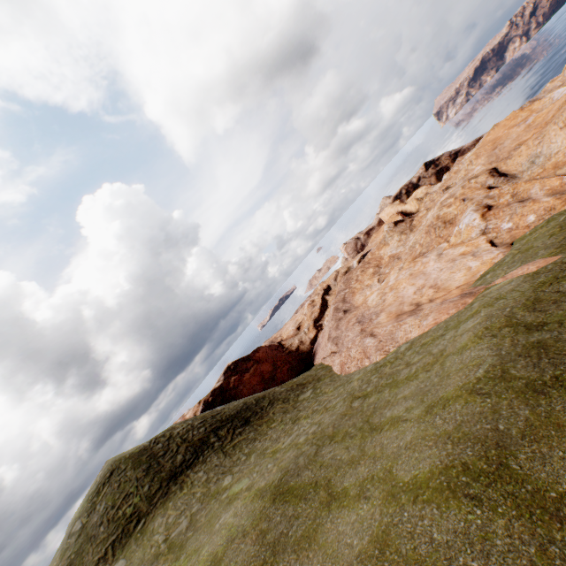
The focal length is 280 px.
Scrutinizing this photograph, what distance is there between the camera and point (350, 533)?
22.7 feet

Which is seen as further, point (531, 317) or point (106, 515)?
point (106, 515)

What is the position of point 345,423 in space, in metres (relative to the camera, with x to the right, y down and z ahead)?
(2.98, 6.71, 13.55)

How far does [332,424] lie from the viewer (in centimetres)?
1423

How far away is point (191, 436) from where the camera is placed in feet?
78.3

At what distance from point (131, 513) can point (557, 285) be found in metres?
26.9

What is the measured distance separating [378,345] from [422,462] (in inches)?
531

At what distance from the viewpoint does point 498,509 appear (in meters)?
5.21

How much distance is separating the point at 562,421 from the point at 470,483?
240 centimetres

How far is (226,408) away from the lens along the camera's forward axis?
28.8m

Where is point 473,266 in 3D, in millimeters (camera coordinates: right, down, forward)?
(13206, -1134, 19609)

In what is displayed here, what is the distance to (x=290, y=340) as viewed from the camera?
57.1m

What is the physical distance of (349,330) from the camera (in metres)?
29.1

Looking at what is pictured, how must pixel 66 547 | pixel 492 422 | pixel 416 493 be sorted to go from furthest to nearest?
pixel 66 547 > pixel 492 422 > pixel 416 493

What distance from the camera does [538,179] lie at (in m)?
20.6

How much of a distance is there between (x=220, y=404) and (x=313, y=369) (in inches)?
527

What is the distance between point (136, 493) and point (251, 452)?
9.12 meters

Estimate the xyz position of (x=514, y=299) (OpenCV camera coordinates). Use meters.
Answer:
(9.59, 0.68, 11.73)

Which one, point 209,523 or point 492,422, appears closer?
point 492,422

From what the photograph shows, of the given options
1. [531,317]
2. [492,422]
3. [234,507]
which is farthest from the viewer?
[234,507]

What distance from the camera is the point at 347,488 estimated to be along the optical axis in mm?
8898

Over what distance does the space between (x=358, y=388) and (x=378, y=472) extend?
8.50 meters

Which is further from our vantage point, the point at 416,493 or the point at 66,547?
the point at 66,547
